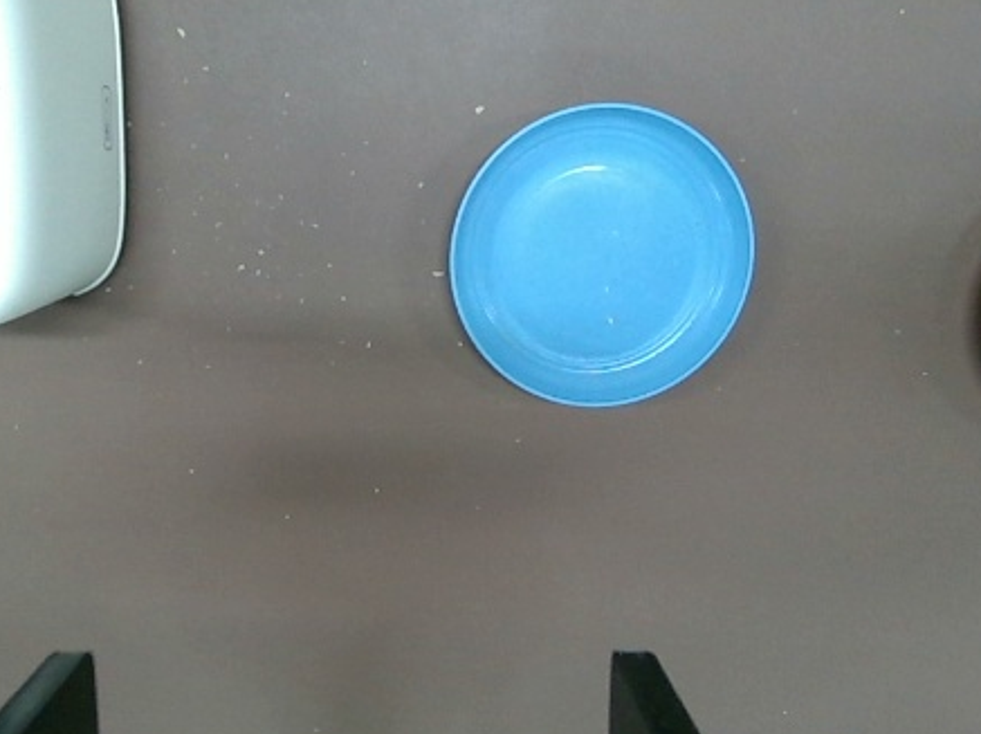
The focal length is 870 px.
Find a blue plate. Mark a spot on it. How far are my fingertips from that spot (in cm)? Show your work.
Where the fingertips would meet: at (357, 670), depth ≈ 16.4 cm
Blue plate: at (600, 254), depth ≈ 57.9 cm
Forward = object depth − fingertip depth = 57.9 − 16.4 = 41.5 cm
Right of the fingertips ≈ 13.6 cm
Down from the fingertips ≈ -12.0 cm
Distance = √(forward² + right² + down²) = √(41.5² + 13.6² + (-12.0)²) = 45.3 cm
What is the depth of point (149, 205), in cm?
57.7
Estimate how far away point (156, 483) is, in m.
0.62
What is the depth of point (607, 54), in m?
0.56
